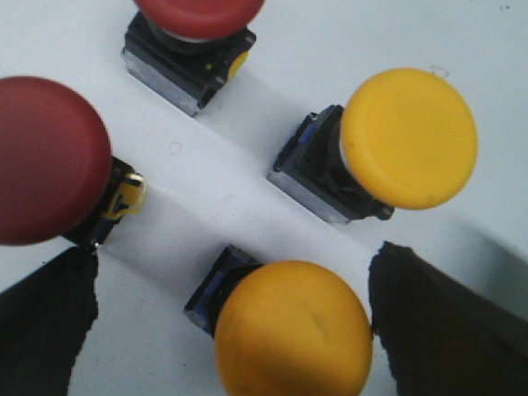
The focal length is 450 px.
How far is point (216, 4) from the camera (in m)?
0.12
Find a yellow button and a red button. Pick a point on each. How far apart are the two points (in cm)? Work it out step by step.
Yellow button: at (410, 135), depth: about 11.9 cm
Red button: at (29, 150), depth: about 9.9 cm
Difference across the image: about 9.1 cm
Depth difference = 11.9 - 9.9 = 2.0 cm
Total distance = sqrt(difference across the image^2 + depth difference^2) = sqrt(9.1^2 + 2.0^2) = 9.3 cm
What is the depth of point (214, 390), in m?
0.17
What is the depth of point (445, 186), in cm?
11.9
